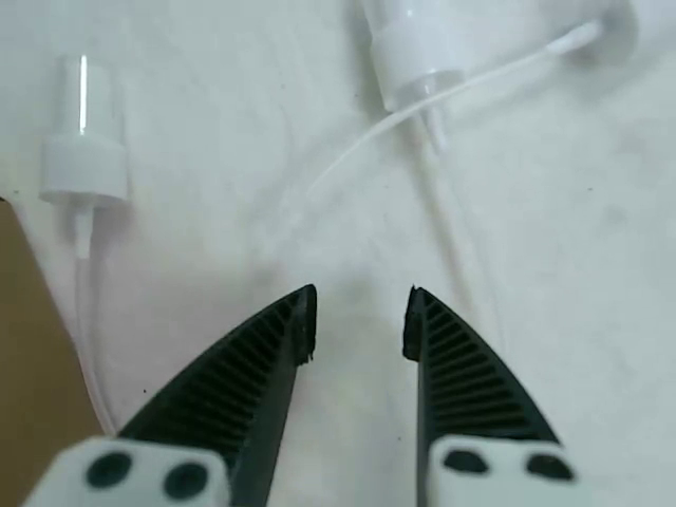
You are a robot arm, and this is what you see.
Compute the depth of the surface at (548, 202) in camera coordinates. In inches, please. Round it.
6in.
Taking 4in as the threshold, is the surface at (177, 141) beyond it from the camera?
Yes.
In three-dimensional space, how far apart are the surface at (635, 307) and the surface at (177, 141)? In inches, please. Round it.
6in.
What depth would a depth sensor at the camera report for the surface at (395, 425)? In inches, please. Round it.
6in.
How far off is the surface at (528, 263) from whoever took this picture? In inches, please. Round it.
6in.
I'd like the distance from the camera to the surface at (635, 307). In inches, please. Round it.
6in.
